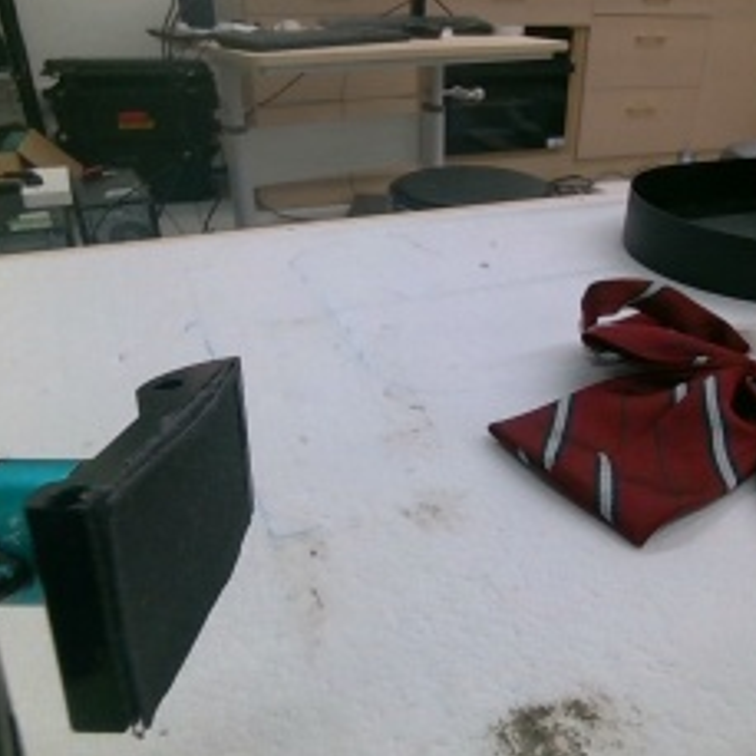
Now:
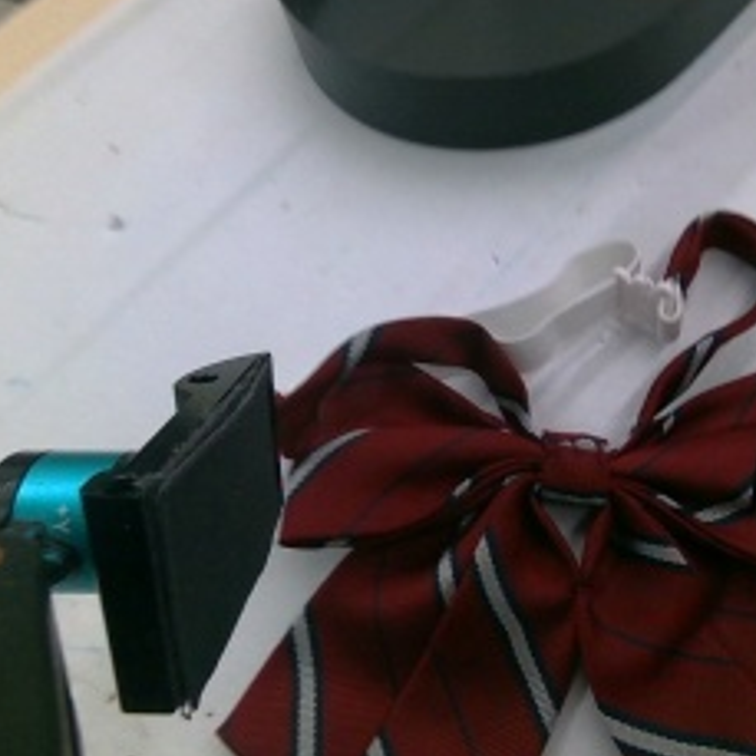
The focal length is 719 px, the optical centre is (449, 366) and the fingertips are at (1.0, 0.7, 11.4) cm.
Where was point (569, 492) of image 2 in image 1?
out of view
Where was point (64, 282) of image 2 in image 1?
[443, 274]
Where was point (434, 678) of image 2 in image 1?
[652, 443]
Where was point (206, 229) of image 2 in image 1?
[540, 279]
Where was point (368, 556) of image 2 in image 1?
[623, 381]
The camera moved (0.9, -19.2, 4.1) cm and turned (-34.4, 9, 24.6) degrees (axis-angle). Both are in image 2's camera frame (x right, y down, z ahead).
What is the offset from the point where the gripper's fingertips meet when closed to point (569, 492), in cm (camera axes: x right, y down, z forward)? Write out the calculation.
In image 1: out of view, so can't triangulate
Depth ~ 16.0 cm
Right of the camera = (x - centre x) * depth / focal length = (569 - 449) * 16.0 / 719 = 2.7 cm
Down from the camera = (y - centre y) * depth / focal length = (492 - 366) * 16.0 / 719 = 2.8 cm
From the fingertips = (right, down, depth) - fingertips = (2.7, 2.8, 16.0) - (1.0, 0.7, 11.4) = (1.7, 2.1, 4.6) cm
Between the fingers? no
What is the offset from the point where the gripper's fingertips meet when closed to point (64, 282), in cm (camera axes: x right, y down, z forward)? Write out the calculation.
In image 1: (443, 274)
Lens distortion: small
Without the rotation = (443, 274) rotated by (34.4, -9, -24.6) degrees = (142, -219)
Parallax in y = -219 - 282 = -501 px
Pixels from centre = -219 - 366 = -585 px
Depth = (focal length * move down - pixels from centre * move ahead) / parallax = (719 * (-19.2) - (-585) * 4.1) / (-501) = (-13804.8 - (-2398.5)) / (-501) = -11406.3 / (-501) = 22.8 cm
Right of the camera = (x - centre x) * depth / focal length = (64 - 449) * 22.8 / 719 = -12.2 cm
Down from the camera = (y - centre y) * depth / focal length = (282 - 366) * 22.8 / 719 = -2.7 cm
From the fingertips = (right, down, depth) - fingertips = (-12.2, -2.7, 22.8) - (1.0, 0.7, 11.4) = (-13.2, -3.4, 11.4) cm
Between the fingers? no
